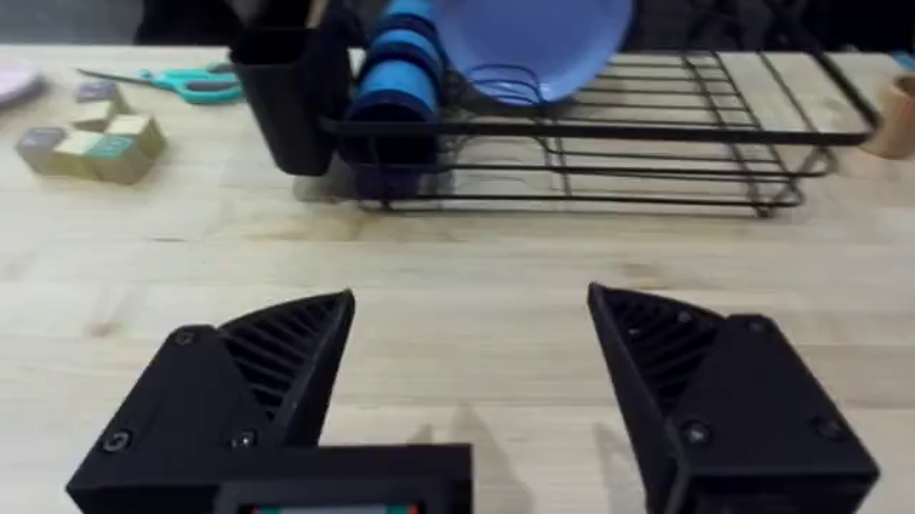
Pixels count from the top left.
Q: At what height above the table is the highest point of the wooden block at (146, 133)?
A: 3.1 centimeters
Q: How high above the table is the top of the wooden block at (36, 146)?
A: 3.2 centimeters
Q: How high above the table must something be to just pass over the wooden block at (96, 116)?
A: 3.1 centimeters
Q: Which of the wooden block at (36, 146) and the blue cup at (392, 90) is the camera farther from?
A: The wooden block
